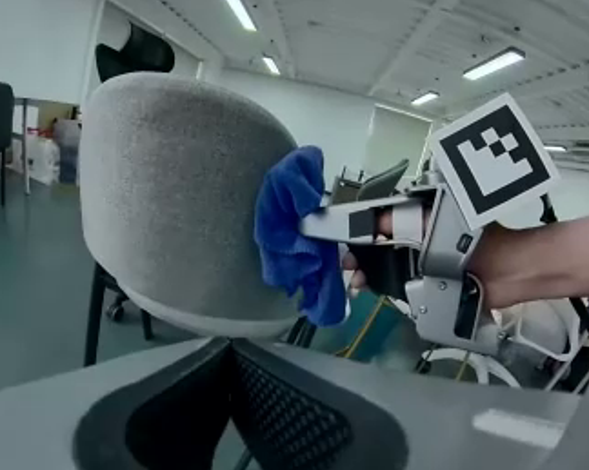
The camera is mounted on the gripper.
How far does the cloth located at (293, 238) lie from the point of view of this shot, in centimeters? 24.7 cm
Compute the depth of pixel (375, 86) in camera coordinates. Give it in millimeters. 4789 mm
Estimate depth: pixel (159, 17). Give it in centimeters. 312.7 cm
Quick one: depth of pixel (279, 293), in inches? 13.5 in
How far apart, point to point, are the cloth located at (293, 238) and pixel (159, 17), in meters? 4.855 m
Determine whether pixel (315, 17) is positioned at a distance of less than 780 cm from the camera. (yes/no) yes
